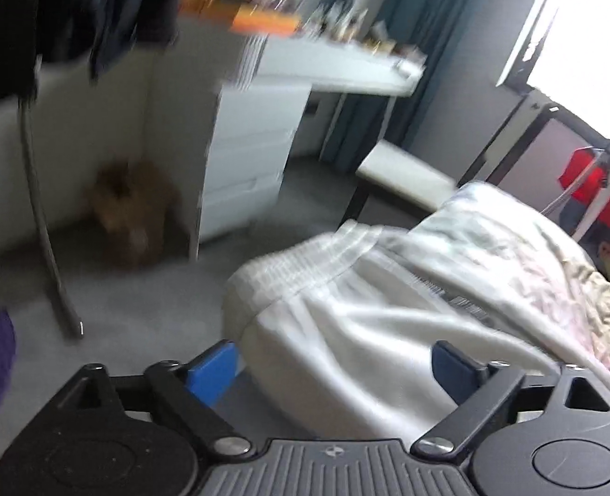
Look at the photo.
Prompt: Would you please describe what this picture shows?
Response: A black gripper with blue finger pads is in front of a draped piece of white fabric in a room with a white drawer desk, a stool, a dark curtain and a bright window.

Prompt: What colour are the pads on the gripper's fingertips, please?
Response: Blue.

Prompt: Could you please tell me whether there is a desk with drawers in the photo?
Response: Yes, there is a desk with drawers in the background.

Prompt: Could you check if the spot at [254, 211] is closer to the camera than 69cm? Reply YES or NO.
Response: NO.

Prompt: I'm trying to figure out if the white drawer desk seen at [258, 142] or the spot at [204, 87] is closer to the camera. Which?
Response: spot at [204, 87]

Prompt: What's the spatial distance between the spot at [204, 87] and the white drawer desk seen at [258, 142]? Answer in cm. Leave out the unit.
Response: 26.5

